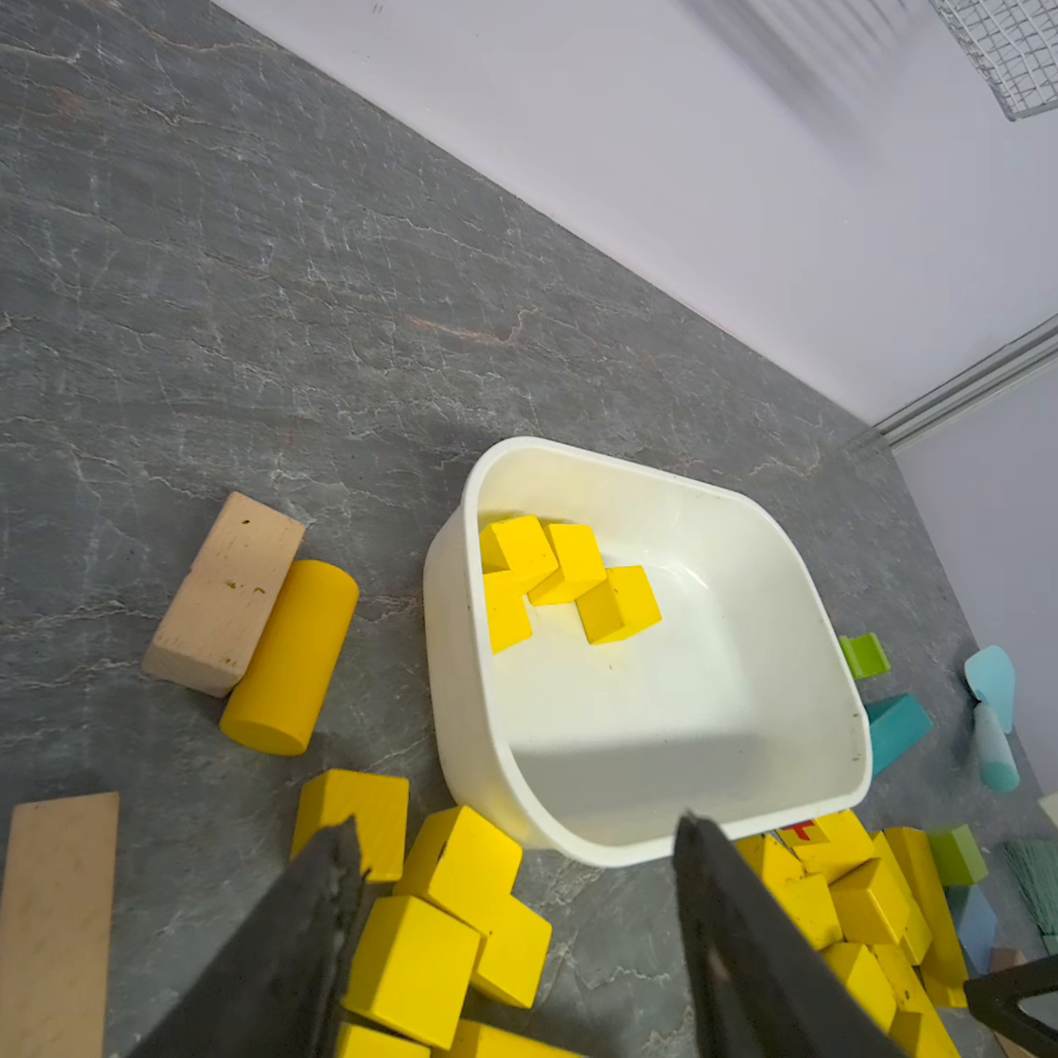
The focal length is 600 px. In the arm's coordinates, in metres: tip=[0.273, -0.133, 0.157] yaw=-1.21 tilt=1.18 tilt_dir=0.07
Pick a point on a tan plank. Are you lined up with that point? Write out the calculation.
Tan plank: pixel (47, 1004)
Spot straight below the gripper: (250, 916)
Offset right in the image ≈ -0.048 m
Offset up in the image ≈ -0.020 m
Image right, in the arm's axes = (cos(yaw), sin(yaw)) = (cos(-1.21), sin(-1.21)) = (0.353, -0.936)
Image up, in the arm's axes = (-sin(yaw), cos(yaw)) = (0.936, 0.353)
Move = offset right × image right + offset up × image up = -0.048 × (0.353, -0.936) + (-0.020) × (0.936, 0.353) = (-0.036, 0.038) m
New position = tip + move = (0.273, -0.133) + (-0.036, 0.038) = (0.237, -0.095) m
Length of the move = √((-0.036)² + 0.038²) = 0.052 m
Lined up (within 0.02 m)? 0.052 ≥ 0.02, so no
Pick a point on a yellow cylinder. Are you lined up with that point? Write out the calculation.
Yellow cylinder: pixel (276, 699)
Spot straight below the gripper: (250, 916)
Offset right in the image ≈ -0.012 m, ignoring height (the point only appears right of the landing spot because of the viewpoint)
Offset up in the image ≈ 0.055 m
Image right, in the arm's axes = (cos(yaw), sin(yaw)) = (cos(-1.21), sin(-1.21)) = (0.353, -0.936)
Image up, in the arm's axes = (-sin(yaw), cos(yaw)) = (0.936, 0.353)
Move = offset right × image right + offset up × image up = -0.012 × (0.353, -0.936) + 0.055 × (0.936, 0.353) = (0.047, 0.031) m
New position = tip + move = (0.273, -0.133) + (0.047, 0.031) = (0.320, -0.102) m
Length of the move = √(0.047² + 0.031²) = 0.056 m
Lined up (within 0.02 m)? 0.056 ≥ 0.02, so no
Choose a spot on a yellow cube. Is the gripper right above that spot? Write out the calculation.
Yellow cube: pixel (340, 795)
Spot straight below the gripper: (250, 916)
Offset right in the image ≈ 0.013 m
Offset up in the image ≈ 0.029 m
Image right, in the arm's axes = (cos(yaw), sin(yaw)) = (cos(-1.21), sin(-1.21)) = (0.353, -0.936)
Image up, in the arm's axes = (-sin(yaw), cos(yaw)) = (0.936, 0.353)
Move = offset right × image right + offset up × image up = 0.013 × (0.353, -0.936) + 0.029 × (0.936, 0.353) = (0.032, -0.002) m
New position = tip + move = (0.273, -0.133) + (0.032, -0.002) = (0.305, -0.135) m
Length of the move = √(0.032² + (-0.002)²) = 0.032 m
Lined up (within 0.02 m)? 0.032 ≥ 0.02, so no
